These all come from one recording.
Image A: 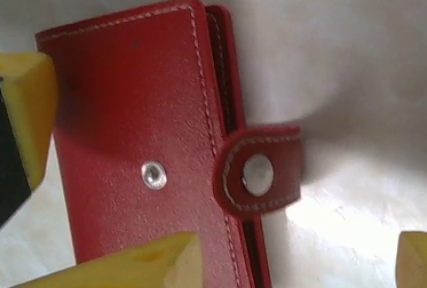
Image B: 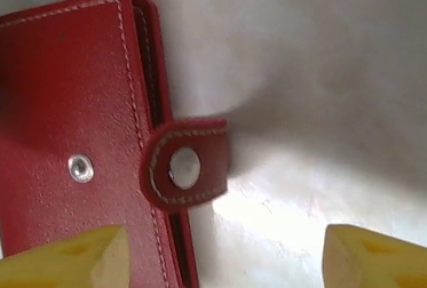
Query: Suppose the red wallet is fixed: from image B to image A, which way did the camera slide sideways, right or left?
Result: left
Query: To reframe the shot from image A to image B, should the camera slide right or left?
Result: right
